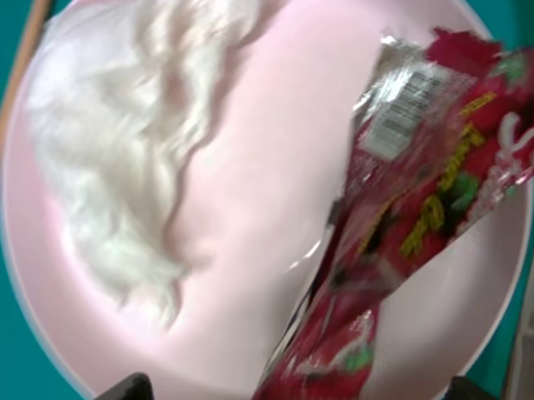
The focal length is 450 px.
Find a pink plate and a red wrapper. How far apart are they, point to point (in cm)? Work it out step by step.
Pink plate: at (265, 173), depth ~ 16.6 cm
Red wrapper: at (486, 111), depth ~ 11.3 cm
Offset across the image ~ 6.0 cm
Depth offset = 16.6 - 11.3 = 5.3 cm
Distance = sqrt(offset across the image**2 + depth offset**2) = sqrt(6.0**2 + 5.3**2) = 8.0 cm
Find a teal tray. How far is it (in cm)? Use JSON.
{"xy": [11, 397], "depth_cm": 20.0}
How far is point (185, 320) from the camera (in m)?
0.18
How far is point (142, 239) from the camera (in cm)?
17.5
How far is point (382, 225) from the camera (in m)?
0.12
